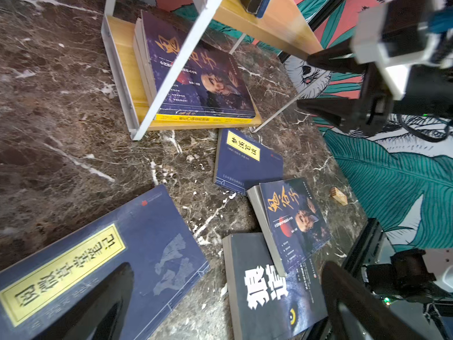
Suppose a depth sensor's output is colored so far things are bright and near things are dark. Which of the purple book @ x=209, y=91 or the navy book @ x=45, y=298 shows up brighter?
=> The purple book.
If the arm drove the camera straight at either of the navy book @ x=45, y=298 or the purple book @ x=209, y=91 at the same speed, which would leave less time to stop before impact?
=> The navy book.
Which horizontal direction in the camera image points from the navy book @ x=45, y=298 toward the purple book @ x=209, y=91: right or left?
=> Right.
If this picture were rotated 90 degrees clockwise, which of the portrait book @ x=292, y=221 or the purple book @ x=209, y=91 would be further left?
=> The portrait book.
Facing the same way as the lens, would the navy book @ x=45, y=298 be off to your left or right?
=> Left.
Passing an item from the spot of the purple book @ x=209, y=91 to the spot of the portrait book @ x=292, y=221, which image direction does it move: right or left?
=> Right.
